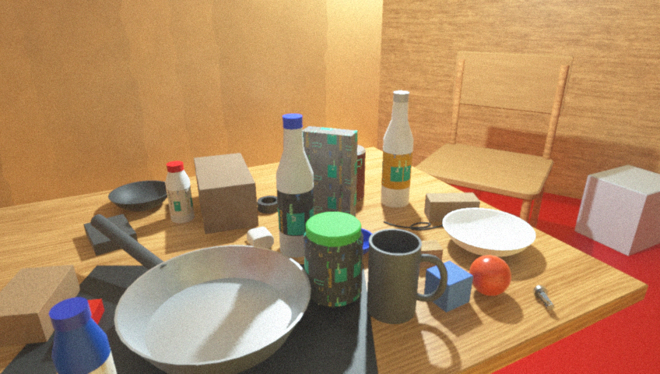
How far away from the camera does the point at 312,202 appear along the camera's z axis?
0.698 m

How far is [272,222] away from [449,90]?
6.943ft

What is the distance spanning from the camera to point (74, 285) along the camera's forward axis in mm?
614

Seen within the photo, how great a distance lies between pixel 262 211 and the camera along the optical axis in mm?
866

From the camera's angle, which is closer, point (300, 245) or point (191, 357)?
point (191, 357)

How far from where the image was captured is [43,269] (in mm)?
603

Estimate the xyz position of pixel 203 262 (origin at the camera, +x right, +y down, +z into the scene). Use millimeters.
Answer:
(-190, 113, 647)

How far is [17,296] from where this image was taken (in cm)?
54.6

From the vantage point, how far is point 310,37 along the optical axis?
1068 mm

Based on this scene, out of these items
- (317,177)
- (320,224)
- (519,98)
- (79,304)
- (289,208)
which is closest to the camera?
(79,304)

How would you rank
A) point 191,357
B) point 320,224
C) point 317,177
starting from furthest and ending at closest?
point 317,177 > point 320,224 > point 191,357

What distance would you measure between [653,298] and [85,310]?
192.5cm

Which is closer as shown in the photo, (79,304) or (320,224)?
(79,304)

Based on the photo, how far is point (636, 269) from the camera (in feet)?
5.897

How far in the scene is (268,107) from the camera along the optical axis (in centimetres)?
108.2

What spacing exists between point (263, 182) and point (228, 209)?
240 mm

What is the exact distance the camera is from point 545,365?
1.322 meters

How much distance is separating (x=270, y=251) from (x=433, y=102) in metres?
2.304

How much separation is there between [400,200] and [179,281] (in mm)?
461

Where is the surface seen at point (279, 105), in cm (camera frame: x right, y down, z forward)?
(-12.8, -20.7, 109.4)

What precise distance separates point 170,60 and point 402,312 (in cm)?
73.5

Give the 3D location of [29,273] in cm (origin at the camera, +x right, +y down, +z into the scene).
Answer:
(-41.5, 11.9, 59.4)
